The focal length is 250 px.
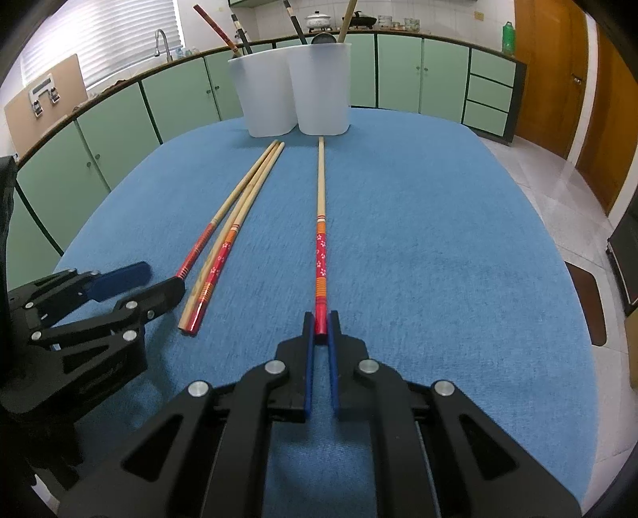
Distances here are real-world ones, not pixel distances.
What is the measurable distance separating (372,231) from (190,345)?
0.138 m

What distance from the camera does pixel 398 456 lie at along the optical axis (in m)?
0.040

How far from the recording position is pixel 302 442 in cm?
8.8

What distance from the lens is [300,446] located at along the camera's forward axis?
87 millimetres

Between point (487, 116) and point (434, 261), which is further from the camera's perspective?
point (487, 116)

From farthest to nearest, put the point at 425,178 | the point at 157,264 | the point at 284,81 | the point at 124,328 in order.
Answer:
1. the point at 284,81
2. the point at 425,178
3. the point at 157,264
4. the point at 124,328

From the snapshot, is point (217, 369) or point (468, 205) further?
point (468, 205)

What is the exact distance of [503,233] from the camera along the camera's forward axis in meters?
0.155

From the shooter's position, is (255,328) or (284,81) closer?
(255,328)

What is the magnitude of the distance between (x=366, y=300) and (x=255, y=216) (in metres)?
0.111

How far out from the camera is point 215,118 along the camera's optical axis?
1372 mm

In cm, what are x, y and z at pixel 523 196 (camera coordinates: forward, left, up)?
(18.6, -21.5, 6.8)

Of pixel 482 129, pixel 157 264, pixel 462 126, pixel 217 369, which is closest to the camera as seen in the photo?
pixel 217 369

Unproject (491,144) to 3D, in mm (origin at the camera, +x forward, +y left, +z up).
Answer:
(1363, -1291, 877)

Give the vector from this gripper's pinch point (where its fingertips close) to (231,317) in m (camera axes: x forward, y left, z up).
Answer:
(0.004, 0.053, 0.004)

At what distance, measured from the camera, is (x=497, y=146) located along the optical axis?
1349mm

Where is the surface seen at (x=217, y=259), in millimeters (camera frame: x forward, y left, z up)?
(156, 70, 1)

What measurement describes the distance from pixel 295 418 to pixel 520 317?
0.140 m

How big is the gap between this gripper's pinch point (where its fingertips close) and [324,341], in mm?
10

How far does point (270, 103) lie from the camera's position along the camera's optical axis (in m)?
0.256

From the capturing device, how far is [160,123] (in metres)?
1.041

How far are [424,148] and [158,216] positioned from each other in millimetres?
305

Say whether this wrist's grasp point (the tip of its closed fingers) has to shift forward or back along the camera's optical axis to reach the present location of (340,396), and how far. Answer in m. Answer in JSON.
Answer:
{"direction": "back", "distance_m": 0.063}

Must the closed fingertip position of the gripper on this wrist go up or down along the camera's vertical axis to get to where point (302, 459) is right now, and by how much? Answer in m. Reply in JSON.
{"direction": "down", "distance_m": 0.052}

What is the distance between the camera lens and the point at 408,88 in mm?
1467

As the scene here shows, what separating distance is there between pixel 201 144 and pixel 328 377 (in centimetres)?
37.6

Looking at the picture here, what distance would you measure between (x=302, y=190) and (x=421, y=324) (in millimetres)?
145
